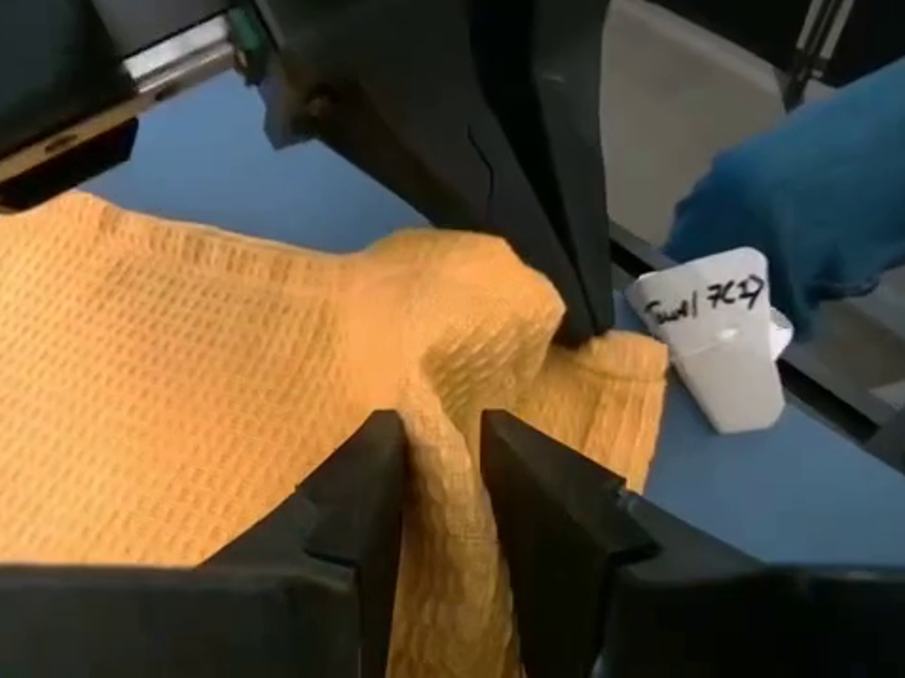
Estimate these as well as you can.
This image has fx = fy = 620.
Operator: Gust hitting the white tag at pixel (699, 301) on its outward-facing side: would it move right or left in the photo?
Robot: left
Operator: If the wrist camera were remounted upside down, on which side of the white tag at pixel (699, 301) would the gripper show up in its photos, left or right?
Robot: right
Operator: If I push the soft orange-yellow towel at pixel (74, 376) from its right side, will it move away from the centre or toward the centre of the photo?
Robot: away from the centre
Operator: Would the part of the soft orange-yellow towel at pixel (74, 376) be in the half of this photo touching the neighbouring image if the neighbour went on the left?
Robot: yes
